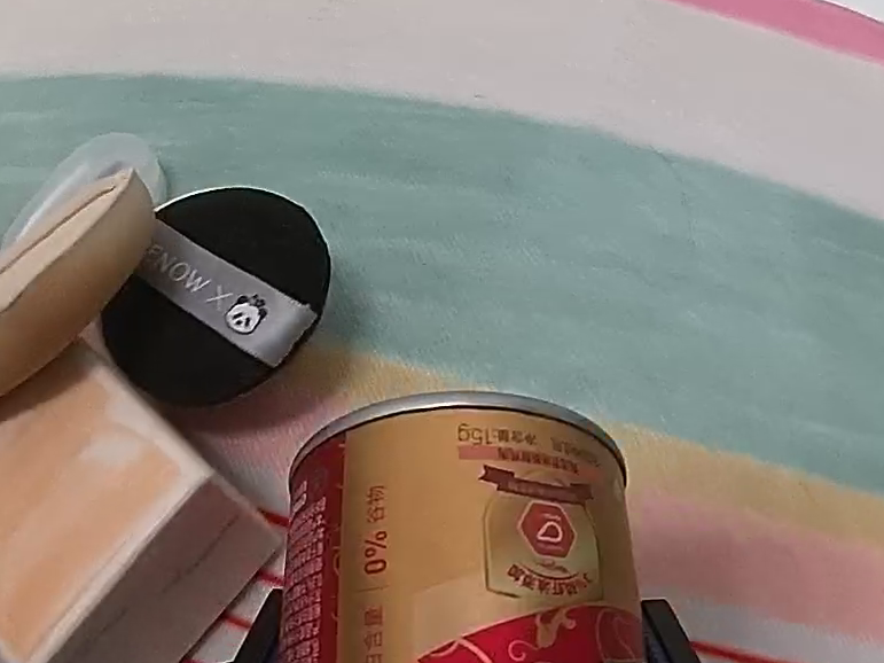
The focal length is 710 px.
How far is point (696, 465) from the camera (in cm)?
15.8
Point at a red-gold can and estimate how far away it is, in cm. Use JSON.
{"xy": [471, 636], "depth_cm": 8.1}
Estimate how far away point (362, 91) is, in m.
0.207
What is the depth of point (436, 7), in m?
0.222
